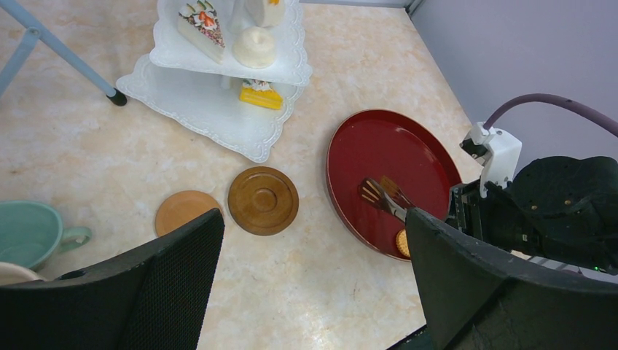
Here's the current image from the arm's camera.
Q: After swapping the orange disc at (186,211) with the teal cup, is the orange disc at (186,211) on the right or left side of the teal cup, as seen by the camera?
A: left
Q: To place a caption next to the teal cup outside the gap between the teal cup and the gripper, should it sit to the left or right of the teal cup?
A: left
Q: The white tiered stand at (211,117) would fall on which page of a book spread, right or left, if the image is printed mirrored?
A: right
Q: Would it be incorrect to say the yellow wedge sits farther from the lens than the teal cup?
A: no
Q: If a point cloud filter discards everything nearer than a cutoff distance, which of the yellow wedge or the teal cup could survive while the other is cut?
A: the yellow wedge
